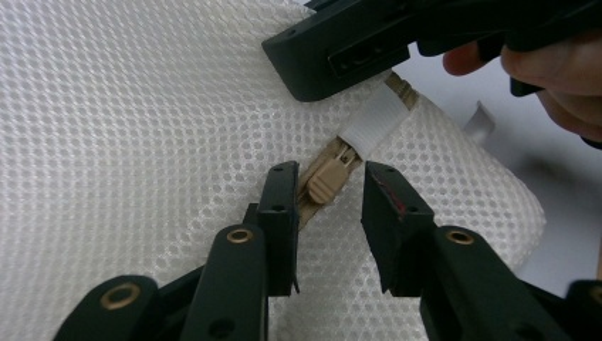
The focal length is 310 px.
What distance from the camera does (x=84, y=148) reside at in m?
0.12

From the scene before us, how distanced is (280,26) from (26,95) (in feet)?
0.34

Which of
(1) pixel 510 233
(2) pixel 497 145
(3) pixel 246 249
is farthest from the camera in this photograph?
(2) pixel 497 145

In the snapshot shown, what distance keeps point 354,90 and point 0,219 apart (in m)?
0.14

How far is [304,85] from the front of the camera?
11.1 cm

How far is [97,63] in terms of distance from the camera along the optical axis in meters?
0.12

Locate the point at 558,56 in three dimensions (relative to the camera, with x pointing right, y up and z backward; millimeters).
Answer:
(68, 30, -81)

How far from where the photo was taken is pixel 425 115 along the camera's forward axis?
0.13m

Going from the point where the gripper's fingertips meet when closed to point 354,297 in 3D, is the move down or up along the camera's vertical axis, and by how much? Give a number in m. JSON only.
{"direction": "down", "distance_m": 0.039}

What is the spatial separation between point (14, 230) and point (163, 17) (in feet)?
0.32

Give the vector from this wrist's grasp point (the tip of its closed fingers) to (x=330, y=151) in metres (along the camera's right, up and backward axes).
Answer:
(0.002, 0.015, -0.012)

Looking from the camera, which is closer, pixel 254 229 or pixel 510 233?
pixel 254 229

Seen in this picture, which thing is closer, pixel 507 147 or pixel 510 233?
pixel 510 233

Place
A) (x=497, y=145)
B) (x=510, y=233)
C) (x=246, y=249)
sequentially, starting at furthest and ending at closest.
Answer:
(x=497, y=145) → (x=510, y=233) → (x=246, y=249)

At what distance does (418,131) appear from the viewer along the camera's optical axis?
0.12 metres

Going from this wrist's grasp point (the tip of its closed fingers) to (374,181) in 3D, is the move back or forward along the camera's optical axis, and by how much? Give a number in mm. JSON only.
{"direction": "back", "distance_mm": 24}

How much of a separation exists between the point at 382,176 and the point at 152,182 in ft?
0.29

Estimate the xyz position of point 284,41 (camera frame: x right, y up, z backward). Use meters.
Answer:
(-0.006, 0.043, -0.103)

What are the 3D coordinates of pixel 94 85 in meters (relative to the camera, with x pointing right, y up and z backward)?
(-0.084, 0.034, -0.124)

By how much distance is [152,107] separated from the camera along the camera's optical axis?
0.415 ft

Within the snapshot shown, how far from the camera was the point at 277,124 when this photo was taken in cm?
12.5

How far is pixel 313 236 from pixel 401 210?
0.05 meters

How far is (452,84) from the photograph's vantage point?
0.599ft

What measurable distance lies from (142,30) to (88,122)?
0.04 meters

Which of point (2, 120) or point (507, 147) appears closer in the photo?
point (2, 120)

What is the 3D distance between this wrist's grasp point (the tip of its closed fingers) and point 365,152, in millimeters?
24

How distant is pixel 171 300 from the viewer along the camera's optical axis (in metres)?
0.06
